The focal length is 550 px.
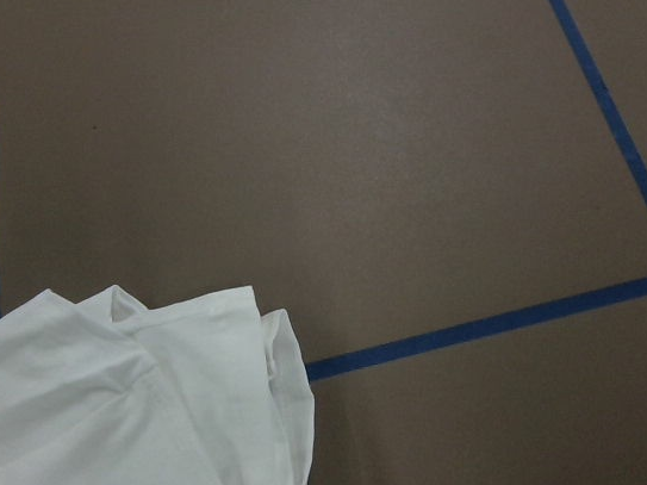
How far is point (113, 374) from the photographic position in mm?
294

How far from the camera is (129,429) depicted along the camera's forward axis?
0.284 m

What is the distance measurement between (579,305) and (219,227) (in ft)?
0.694

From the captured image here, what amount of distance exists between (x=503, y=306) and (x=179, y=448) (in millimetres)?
192

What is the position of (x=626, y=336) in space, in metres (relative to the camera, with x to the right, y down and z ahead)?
(0.167, 0.052, 0.306)

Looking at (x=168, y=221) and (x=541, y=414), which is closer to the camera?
(x=541, y=414)

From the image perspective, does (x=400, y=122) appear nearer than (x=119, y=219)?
No

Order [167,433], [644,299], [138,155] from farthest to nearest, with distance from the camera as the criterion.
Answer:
[138,155] → [644,299] → [167,433]

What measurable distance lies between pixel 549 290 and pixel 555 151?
9.0 cm

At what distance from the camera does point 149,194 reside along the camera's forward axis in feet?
1.107

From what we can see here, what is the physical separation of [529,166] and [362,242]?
11.5cm

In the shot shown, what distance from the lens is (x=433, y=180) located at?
0.340 metres

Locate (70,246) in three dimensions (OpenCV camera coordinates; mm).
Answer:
(-151, 2, 327)

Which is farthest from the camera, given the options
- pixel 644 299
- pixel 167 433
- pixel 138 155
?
pixel 138 155

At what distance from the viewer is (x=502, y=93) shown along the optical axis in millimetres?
361

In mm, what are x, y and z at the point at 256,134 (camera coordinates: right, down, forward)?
(-42, -69, 351)

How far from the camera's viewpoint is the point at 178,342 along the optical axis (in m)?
0.299

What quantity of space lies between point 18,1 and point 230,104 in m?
0.182

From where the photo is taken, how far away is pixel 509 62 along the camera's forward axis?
370mm

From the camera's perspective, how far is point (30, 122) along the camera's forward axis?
0.357 metres

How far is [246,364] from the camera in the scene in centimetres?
29.2

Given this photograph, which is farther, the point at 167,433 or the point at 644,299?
the point at 644,299

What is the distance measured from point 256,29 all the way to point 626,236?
27.1 centimetres
